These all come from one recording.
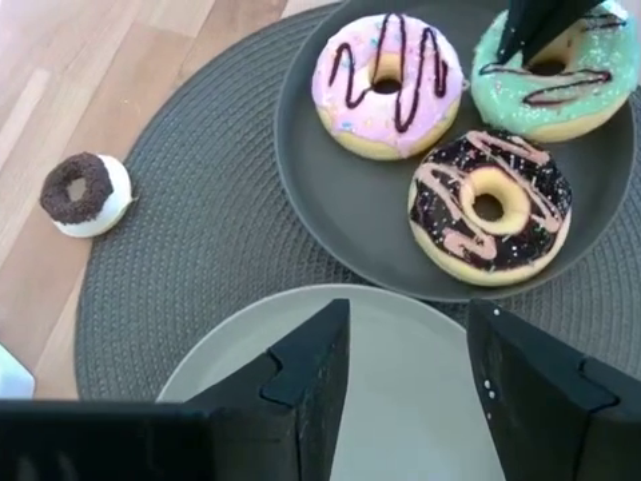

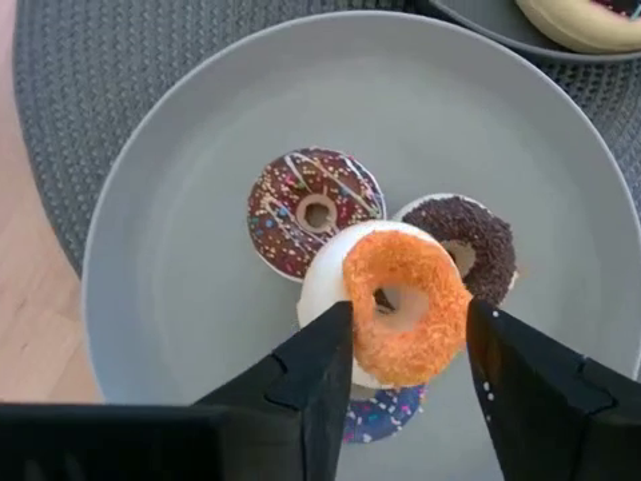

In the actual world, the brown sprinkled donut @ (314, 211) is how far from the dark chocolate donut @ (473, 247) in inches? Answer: 2.2
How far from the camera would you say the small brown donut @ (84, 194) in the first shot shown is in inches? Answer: 9.6
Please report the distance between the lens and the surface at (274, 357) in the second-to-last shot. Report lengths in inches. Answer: 3.0
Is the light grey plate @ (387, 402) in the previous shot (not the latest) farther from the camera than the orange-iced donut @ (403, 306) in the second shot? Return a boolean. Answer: True
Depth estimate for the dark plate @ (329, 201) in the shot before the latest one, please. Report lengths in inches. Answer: 9.5
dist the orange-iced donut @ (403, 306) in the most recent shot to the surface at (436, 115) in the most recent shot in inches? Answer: 3.4
